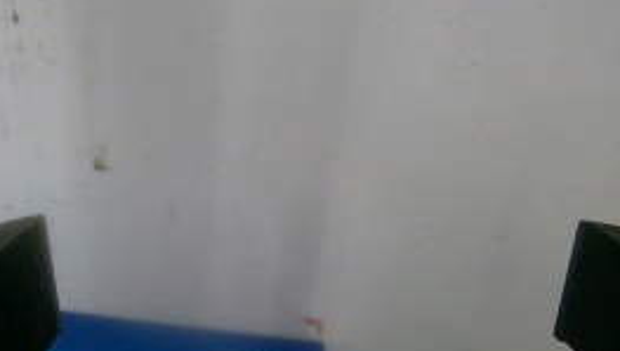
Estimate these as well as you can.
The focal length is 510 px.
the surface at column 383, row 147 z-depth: 9.4 inches
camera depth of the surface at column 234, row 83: 9.2 inches
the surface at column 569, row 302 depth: 3.8 inches
